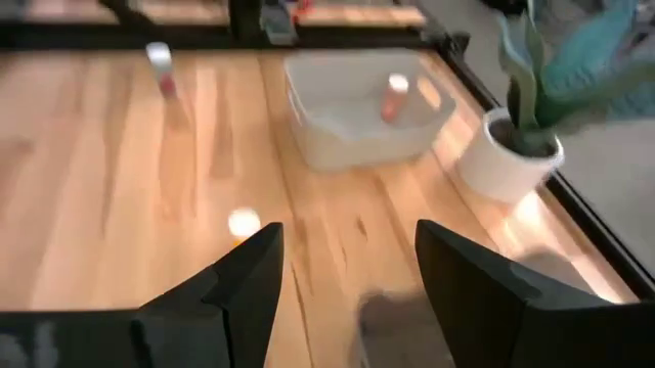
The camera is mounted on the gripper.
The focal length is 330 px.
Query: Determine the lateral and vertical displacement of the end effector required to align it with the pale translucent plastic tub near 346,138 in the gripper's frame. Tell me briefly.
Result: You'd move 1.3cm right and 3.0cm down.
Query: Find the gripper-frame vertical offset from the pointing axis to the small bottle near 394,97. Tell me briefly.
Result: Offset is 0.4cm up.
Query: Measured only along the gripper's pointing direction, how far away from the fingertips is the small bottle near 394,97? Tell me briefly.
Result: It's 37.3cm.
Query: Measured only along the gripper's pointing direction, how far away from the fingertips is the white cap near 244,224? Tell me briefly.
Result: It's 15.9cm.
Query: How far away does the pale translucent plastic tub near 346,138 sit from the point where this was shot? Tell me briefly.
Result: Close to 37.2cm.
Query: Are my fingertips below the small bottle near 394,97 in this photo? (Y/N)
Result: Y.
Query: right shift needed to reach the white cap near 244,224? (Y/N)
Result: N
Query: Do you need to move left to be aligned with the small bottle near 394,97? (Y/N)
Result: N
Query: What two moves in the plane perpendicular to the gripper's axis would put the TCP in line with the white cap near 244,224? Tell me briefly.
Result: Move the gripper 8.0cm left and 7.9cm down.
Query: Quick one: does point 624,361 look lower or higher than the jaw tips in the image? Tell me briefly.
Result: In the image, point 624,361 appears lower than the jaw tips.
